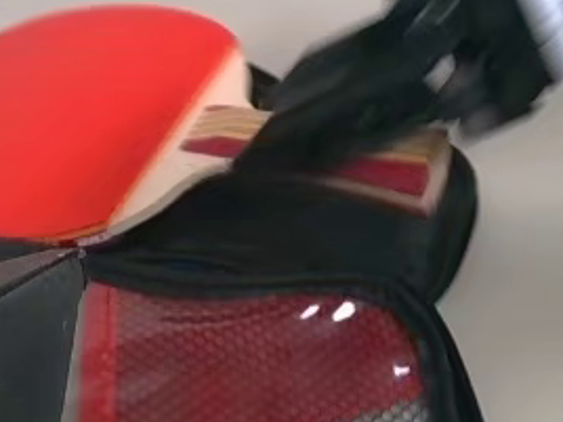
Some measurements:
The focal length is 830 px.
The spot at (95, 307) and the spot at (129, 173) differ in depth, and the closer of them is the spot at (95, 307).
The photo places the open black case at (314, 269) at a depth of 298 mm.
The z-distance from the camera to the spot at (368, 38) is 267 mm.
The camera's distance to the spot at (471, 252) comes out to 314 mm.
